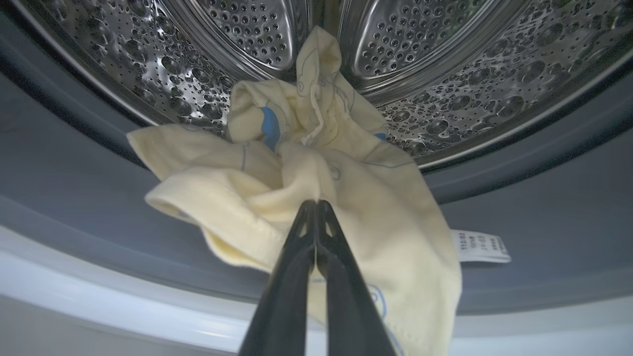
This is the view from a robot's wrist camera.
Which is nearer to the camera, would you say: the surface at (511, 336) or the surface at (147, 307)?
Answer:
The surface at (511, 336).
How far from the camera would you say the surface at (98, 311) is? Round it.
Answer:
Roughly 6 inches.
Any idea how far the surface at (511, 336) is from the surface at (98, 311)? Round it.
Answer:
Roughly 10 inches.
